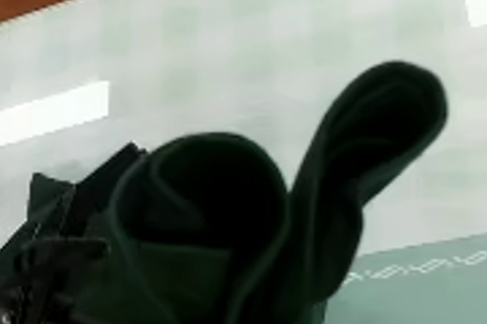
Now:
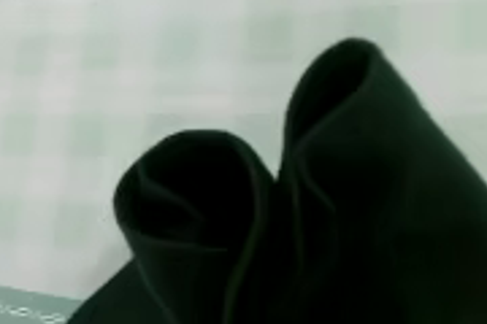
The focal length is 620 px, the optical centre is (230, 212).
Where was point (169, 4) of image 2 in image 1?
[28, 99]
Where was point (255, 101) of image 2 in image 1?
[98, 144]
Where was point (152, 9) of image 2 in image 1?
[17, 105]
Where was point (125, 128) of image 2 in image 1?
[7, 185]
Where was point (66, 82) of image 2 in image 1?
out of view
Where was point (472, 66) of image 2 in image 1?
[226, 93]
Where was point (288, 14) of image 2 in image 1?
[111, 89]
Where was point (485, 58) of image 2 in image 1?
[232, 87]
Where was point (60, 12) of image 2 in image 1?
out of view
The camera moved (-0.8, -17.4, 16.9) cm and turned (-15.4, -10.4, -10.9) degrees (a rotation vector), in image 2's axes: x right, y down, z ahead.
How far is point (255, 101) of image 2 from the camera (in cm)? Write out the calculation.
In image 1: (98, 144)
Lens distortion: small
Corrected for the turn = (98, 144) rotated by (15.4, 10.4, 10.9) degrees = (240, -45)
Disparity in y = -45 − 101 = -146 px
Pixels from centre = -45 − 212 = -257 px
Depth = (focal length × move down − pixels from centre × move ahead) ÷ disparity = (620 × (-17.4) − (-257) × 16.9) ÷ (-146) = (-10788 − (-4343.3)) ÷ (-146) = -6444.7 ÷ (-146) = 44.1 cm
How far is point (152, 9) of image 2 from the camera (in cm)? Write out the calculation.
In image 1: (17, 105)
Lens distortion: small
Corrected for the turn = (17, 105) rotated by (15.4, 10.4, 10.9) degrees = (164, -101)
Disparity in y = -101 − 9 = -110 px
Pixels from centre = -101 − 212 = -313 px
Depth = (focal length × move down − pixels from centre × move ahead) ÷ disparity = (620 × (-17.4) − (-313) × 16.9) ÷ (-110) = (-10788 − (-5289.7)) ÷ (-110) = -5498.3 ÷ (-110) = 50.0 cm
